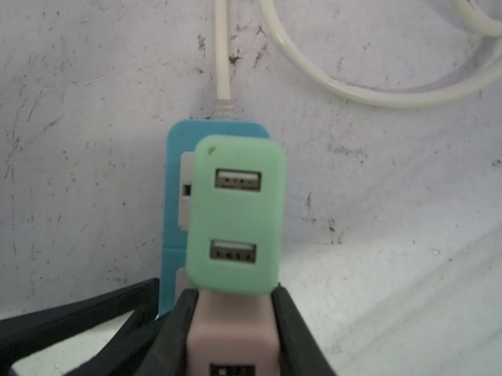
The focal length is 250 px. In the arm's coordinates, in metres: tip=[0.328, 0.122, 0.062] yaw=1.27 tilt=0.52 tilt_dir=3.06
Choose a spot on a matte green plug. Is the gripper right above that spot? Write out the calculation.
Matte green plug: at (236, 213)
Where the gripper would land: (228, 300)
Gap right in the image ~ 0.006 m
Gap up in the image ~ 0.035 m
Image right, in the arm's axes = (cos(yaw), sin(yaw)) = (cos(1.27), sin(1.27)) = (0.296, 0.955)
Image up, in the arm's axes = (-sin(yaw), cos(yaw)) = (-0.955, 0.296)
Move = gap right * image right + gap up * image up = 0.006 * (0.296, 0.955) + 0.035 * (-0.955, 0.296) = (-0.032, 0.016) m
Target = tip + move = (0.328, 0.122) + (-0.032, 0.016) = (0.296, 0.138) m
Length of the move = sqrt((-0.032)**2 + 0.016**2) = 0.036 m
Lined up (within 0.02 m)? 0.036 >= 0.02, so no
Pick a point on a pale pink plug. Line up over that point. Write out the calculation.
Pale pink plug: at (233, 330)
Where the gripper would land: (228, 300)
Gap right in the image ~ 0.005 m
Gap up in the image ~ 0.006 m (measured in the arm's xy plane; from this camera angle, the point appears below the landing spot)
Image right, in the arm's axes = (cos(yaw), sin(yaw)) = (cos(1.27), sin(1.27)) = (0.296, 0.955)
Image up, in the arm's axes = (-sin(yaw), cos(yaw)) = (-0.955, 0.296)
Move = gap right * image right + gap up * image up = 0.005 * (0.296, 0.955) + 0.006 * (-0.955, 0.296) = (-0.004, 0.007) m
Target = tip + move = (0.328, 0.122) + (-0.004, 0.007) = (0.324, 0.129) m
Length of the move = sqrt((-0.004)**2 + 0.007**2) = 0.008 m
Lined up already (within 0.02 m)? 0.008 < 0.02, so yes
